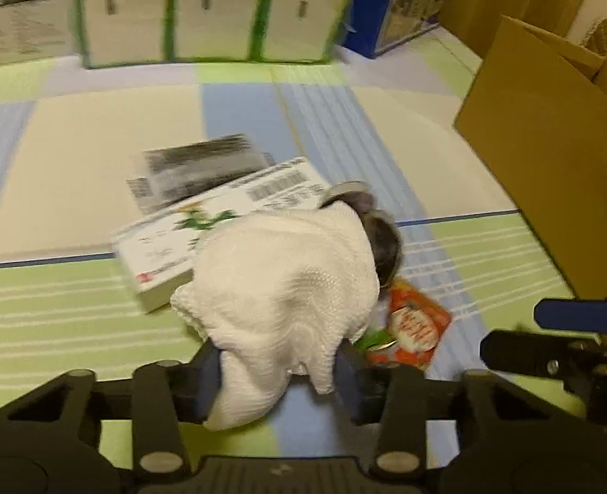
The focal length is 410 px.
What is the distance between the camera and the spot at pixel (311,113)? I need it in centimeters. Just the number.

33.6

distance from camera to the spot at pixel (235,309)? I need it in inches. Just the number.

5.7

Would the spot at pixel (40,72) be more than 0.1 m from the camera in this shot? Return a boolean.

True

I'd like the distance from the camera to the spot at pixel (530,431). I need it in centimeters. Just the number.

6.4

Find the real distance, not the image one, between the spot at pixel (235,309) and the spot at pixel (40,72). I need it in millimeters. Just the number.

334

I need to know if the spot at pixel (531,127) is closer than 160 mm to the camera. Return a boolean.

False

